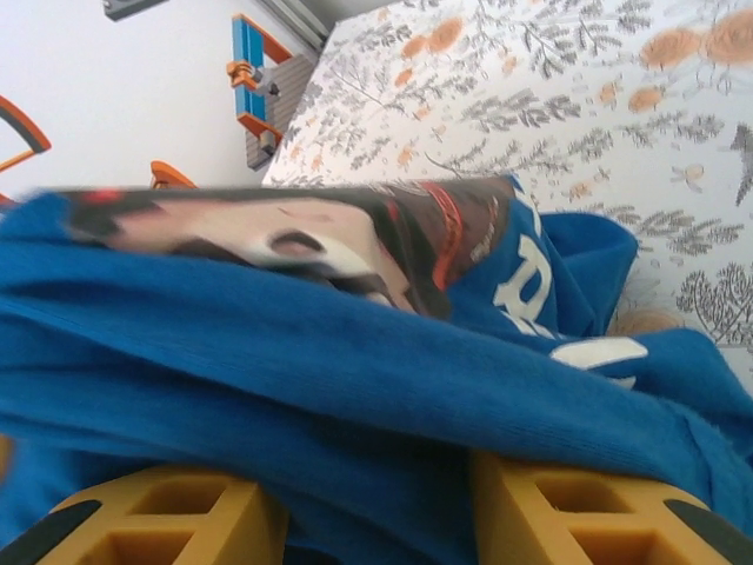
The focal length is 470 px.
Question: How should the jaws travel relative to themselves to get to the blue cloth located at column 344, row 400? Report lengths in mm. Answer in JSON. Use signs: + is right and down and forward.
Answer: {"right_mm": -5, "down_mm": -29, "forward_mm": -18}

